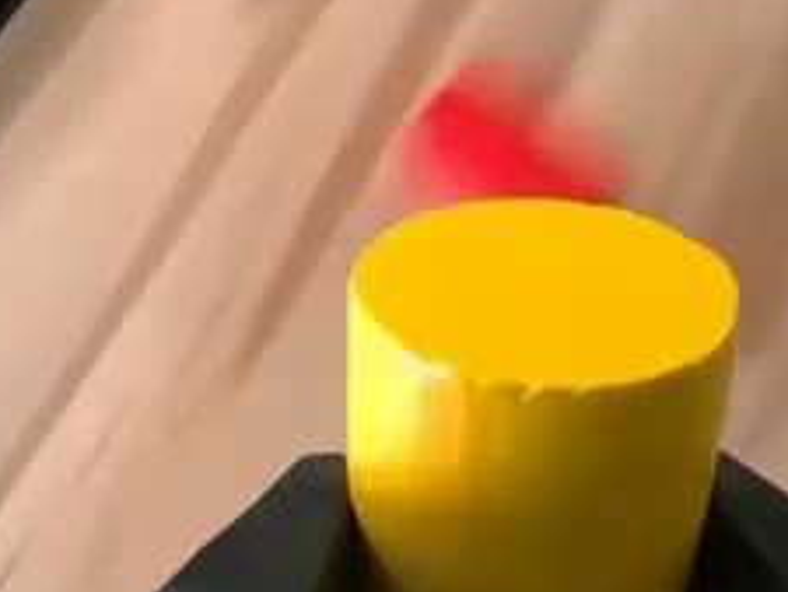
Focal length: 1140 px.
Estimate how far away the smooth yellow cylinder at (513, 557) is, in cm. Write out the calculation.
True span: about 2.4 cm
Endpoints: (369, 550), (687, 567)
Span in pixels = sqrt((687 - 369)^2 + (567 - 550)^2) = 318 px
Distance = focal length * true span / span in pixels = 1140 * 2.4 / 318 = 8.6 cm
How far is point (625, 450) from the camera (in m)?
0.077
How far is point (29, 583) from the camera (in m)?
0.318
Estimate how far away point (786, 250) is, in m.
0.358
